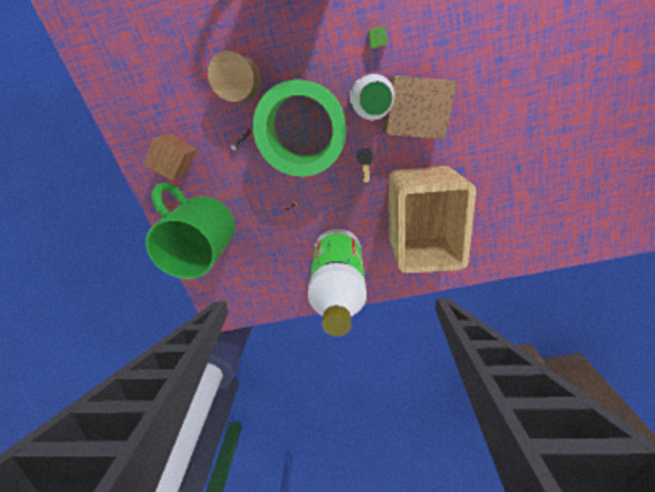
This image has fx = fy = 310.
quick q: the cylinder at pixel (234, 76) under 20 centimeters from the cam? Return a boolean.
False
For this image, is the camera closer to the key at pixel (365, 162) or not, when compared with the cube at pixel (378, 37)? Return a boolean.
False
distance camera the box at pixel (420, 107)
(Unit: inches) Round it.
13 inches
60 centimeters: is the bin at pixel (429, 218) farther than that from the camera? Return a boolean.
False
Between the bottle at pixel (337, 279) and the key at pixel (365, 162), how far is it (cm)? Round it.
16 centimeters
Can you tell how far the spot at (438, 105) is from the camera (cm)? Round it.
33 centimeters
